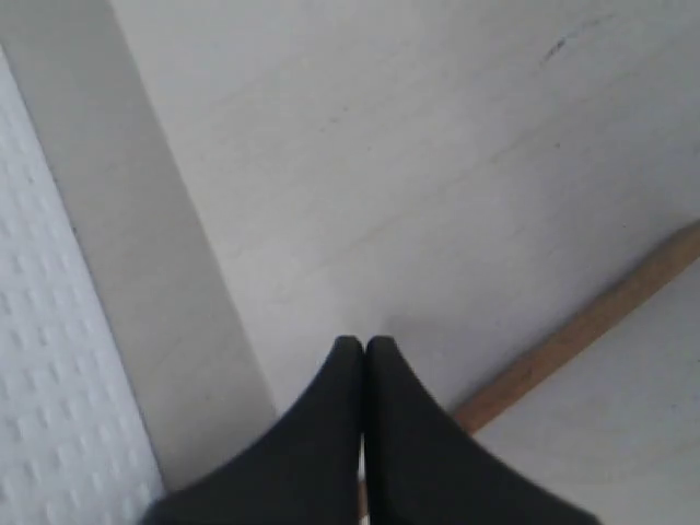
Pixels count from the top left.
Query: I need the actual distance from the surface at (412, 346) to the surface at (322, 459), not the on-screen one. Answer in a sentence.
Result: The 3D distance between the surface at (412, 346) and the surface at (322, 459) comes to 0.072 m.
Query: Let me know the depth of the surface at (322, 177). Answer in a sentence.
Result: By my estimate, the surface at (322, 177) is 0.146 m from the camera.
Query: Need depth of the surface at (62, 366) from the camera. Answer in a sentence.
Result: Along the camera's viewing axis, the surface at (62, 366) is 0.159 m out.
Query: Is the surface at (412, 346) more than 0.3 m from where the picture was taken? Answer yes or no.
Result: No
